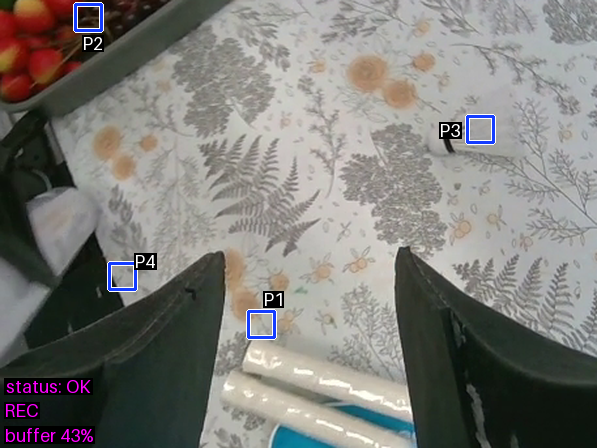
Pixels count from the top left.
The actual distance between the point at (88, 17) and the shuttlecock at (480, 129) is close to 44.3 centimeters.
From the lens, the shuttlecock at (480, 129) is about 44.4 centimeters away.
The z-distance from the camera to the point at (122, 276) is 54.3 centimeters.
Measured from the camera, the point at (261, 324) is 48.5 centimeters away.
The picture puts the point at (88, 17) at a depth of 57.1 centimeters.
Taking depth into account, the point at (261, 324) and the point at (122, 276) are 16.6 centimeters apart.
